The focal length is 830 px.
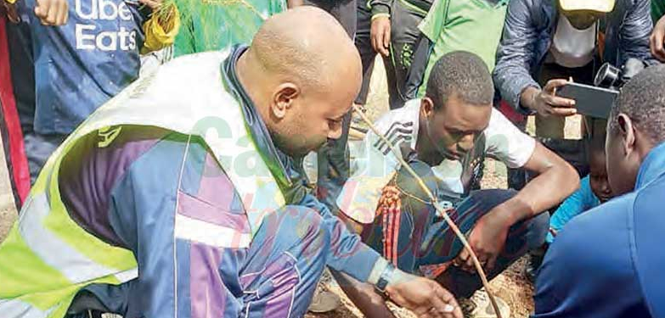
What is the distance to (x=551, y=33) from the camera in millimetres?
3491

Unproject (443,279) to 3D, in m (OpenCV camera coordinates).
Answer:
(0.42, 0.46, 3.13)

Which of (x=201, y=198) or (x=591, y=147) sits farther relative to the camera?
(x=591, y=147)

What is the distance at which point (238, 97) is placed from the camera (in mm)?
1742

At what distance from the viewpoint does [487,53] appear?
376cm

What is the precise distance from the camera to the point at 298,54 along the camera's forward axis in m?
1.72

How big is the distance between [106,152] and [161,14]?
1311 mm

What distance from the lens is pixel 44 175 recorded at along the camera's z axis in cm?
182

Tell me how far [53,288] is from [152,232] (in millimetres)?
429

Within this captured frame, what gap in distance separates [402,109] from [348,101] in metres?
1.30

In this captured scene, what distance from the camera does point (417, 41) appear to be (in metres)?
4.25

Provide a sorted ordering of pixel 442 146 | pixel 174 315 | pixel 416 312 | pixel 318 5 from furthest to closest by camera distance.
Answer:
1. pixel 318 5
2. pixel 442 146
3. pixel 416 312
4. pixel 174 315

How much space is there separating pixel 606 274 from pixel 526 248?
1584 mm

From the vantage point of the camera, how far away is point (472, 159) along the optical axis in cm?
308

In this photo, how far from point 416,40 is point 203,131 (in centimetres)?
280

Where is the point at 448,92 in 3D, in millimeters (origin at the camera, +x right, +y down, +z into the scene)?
(405, -230, 2857)

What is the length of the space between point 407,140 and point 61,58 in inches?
48.7

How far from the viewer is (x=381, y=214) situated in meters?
2.94

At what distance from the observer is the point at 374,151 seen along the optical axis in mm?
3069

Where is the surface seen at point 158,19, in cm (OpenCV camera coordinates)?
(-61, -49, 290)

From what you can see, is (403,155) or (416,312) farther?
(403,155)

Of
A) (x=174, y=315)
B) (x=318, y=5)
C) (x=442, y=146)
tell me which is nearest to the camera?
(x=174, y=315)

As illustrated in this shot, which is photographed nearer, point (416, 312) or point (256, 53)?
point (256, 53)
